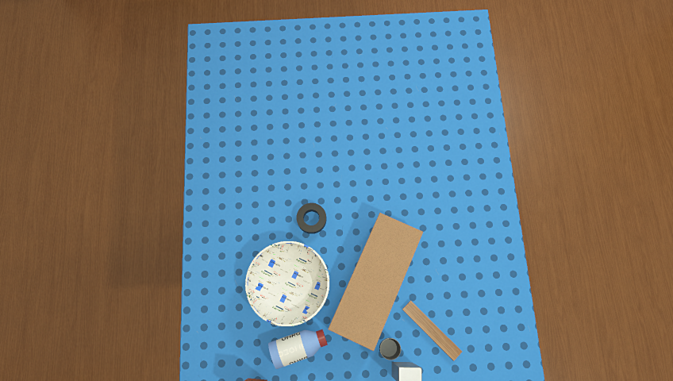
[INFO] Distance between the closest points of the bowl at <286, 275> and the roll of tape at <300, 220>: 4 cm
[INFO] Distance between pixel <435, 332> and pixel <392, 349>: 9 cm
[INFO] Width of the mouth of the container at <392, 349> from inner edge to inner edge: 4 cm
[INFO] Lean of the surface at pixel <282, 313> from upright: 47 deg
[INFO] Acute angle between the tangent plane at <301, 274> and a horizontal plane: 0 deg
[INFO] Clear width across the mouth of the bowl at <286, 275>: 15 cm
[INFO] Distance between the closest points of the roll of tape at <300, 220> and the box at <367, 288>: 9 cm
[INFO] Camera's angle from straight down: 15 deg
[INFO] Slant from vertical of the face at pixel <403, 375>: 89 deg
